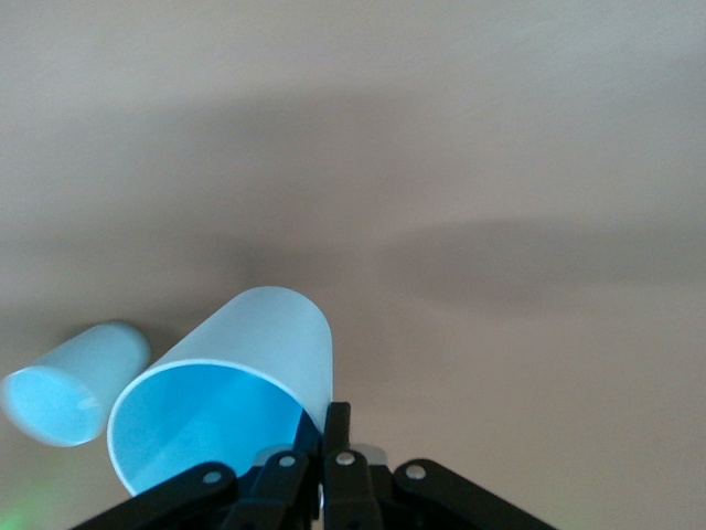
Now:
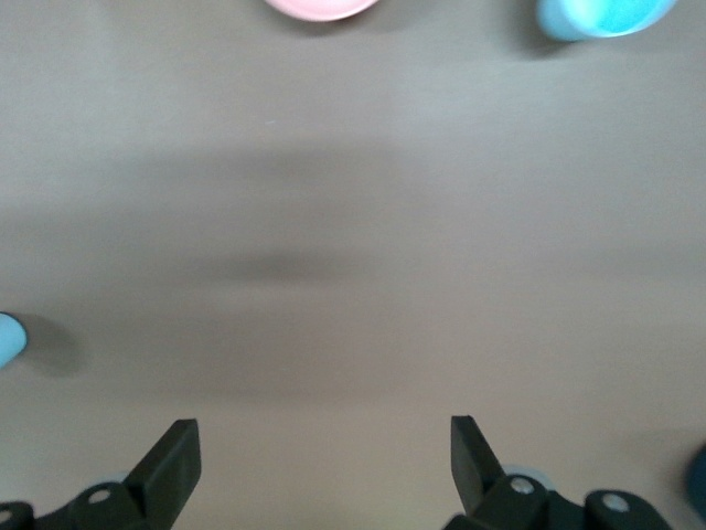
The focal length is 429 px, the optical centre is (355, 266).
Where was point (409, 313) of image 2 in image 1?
[689, 329]
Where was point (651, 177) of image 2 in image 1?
out of view
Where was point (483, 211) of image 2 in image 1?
out of view
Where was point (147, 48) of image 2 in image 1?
out of view
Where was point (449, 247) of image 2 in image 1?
out of view
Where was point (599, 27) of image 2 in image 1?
out of view
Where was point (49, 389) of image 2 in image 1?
hidden
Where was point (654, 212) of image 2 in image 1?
out of view
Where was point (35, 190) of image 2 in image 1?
[142, 163]
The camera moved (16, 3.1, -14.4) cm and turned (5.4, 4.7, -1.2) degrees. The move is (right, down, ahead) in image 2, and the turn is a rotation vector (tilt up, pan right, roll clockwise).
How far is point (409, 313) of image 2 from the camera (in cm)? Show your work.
In image 1: (689, 329)
Lens distortion: small
With the camera's turn undone = (689, 329) rotated by (-5.4, -4.7, 1.2) degrees = (639, 373)
Parallax in x = 639 - 409 = 230 px
Pixels from centre = 639 - 355 = 284 px
Depth = (focal length * move right - pixels from centre * move ahead) / parallax = (429 * 16 - 284 * (-14.4)) / 230 = (6864 - (-4089.6)) / 230 = 10953.6 / 230 = 47.6 cm
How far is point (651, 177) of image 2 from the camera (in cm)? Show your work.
In image 1: out of view, so can't triangulate
Estimated depth ~ 40.5 cm
